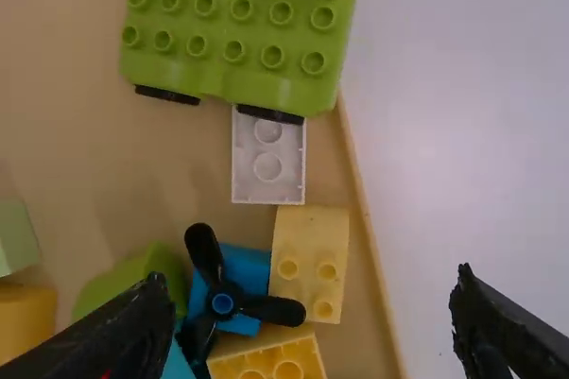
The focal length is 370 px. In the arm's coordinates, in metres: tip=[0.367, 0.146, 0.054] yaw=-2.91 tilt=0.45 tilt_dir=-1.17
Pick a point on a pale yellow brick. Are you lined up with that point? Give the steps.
Pale yellow brick: pixel (314, 256)
Where the gripper would land: (320, 239)
Error right in the image ≈ -0.003 m
Error up in the image ≈ -0.008 m
Image right, in the arm's axes = (cos(yaw), sin(yaw)) = (cos(-2.91), sin(-2.91)) = (-0.973, -0.230)
Image up, in the arm's axes = (-sin(yaw), cos(yaw)) = (0.230, -0.973)
Move = error right · image right + error up · image up = -0.003 · (-0.973, -0.230) + (-0.008) · (0.230, -0.973) = (0.001, 0.008) m
Goal = tip + move = (0.367, 0.146) + (0.001, 0.008) = (0.368, 0.154) m
Distance to move = √(0.001² + 0.008²) = 0.008 m
Lined up (within 0.02 m)? 0.008 < 0.02, so yes
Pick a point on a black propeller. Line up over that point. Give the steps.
Black propeller: pixel (223, 302)
Where the gripper would land: (320, 239)
Error right in the image ≈ -0.040 m
Error up in the image ≈ -0.025 m
Image right, in the arm's axes = (cos(yaw), sin(yaw)) = (cos(-2.91), sin(-2.91)) = (-0.973, -0.230)
Image up, in the arm's axes = (-sin(yaw), cos(yaw)) = (0.230, -0.973)
Move = error right · image right + error up · image up = -0.040 · (-0.973, -0.230) + (-0.025) · (0.230, -0.973) = (0.033, 0.034) m
Goal = tip + move = (0.367, 0.146) + (0.033, 0.034) = (0.400, 0.180) m
Distance to move = √(0.033² + 0.034²) = 0.047 m
Already lined up (within 0.02 m)? 0.047 ≥ 0.02, so no
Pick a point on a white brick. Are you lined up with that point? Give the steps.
White brick: pixel (267, 163)
Where the gripper would land: (320, 239)
Error right in the image ≈ -0.024 m
Error up in the image ≈ 0.032 m
Image right, in the arm's axes = (cos(yaw), sin(yaw)) = (cos(-2.91), sin(-2.91)) = (-0.973, -0.230)
Image up, in the arm's axes = (-sin(yaw), cos(yaw)) = (0.230, -0.973)
Move = error right · image right + error up · image up = -0.024 · (-0.973, -0.230) + 0.032 · (0.230, -0.973) = (0.031, -0.026) m
Goal = tip + move = (0.367, 0.146) + (0.031, -0.026) = (0.398, 0.120) m
Distance to move = √(0.031² + (-0.026)²) = 0.040 m
Lined up (within 0.02 m)? 0.040 ≥ 0.02, so no
